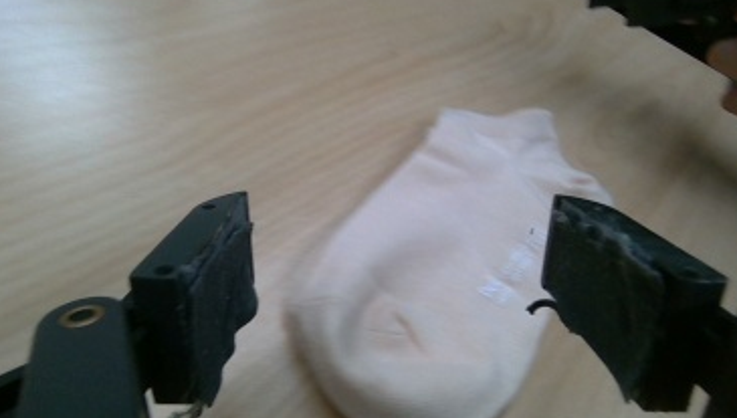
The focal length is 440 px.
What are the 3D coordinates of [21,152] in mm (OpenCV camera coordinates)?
(-127, -21, 156)

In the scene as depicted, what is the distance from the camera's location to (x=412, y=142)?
0.227 metres

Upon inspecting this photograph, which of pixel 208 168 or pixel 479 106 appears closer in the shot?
pixel 208 168

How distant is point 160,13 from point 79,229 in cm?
14.9

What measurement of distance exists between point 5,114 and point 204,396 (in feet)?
0.527

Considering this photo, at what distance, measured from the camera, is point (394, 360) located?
137 millimetres

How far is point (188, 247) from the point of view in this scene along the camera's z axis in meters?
0.072

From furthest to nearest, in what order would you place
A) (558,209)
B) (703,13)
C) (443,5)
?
(443,5), (703,13), (558,209)

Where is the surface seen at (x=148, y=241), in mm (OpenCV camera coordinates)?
(-76, 11, 148)

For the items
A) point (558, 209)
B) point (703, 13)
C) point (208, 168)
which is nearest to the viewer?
point (558, 209)

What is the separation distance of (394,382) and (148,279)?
0.289ft

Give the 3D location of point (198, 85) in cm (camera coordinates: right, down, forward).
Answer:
(-8.1, -5.9, 20.8)

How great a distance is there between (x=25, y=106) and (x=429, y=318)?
0.581 feet

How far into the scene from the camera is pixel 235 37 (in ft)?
0.797

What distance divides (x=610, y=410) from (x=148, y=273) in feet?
0.539

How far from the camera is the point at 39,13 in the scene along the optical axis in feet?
0.684

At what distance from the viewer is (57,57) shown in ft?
0.632

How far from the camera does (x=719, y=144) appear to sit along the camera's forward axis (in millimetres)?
334

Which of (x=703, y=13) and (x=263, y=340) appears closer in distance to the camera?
(x=263, y=340)

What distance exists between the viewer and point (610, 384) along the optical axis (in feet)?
0.541

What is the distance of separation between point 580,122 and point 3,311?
0.311 metres

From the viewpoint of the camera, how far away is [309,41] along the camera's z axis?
26.2cm

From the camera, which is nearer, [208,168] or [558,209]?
[558,209]
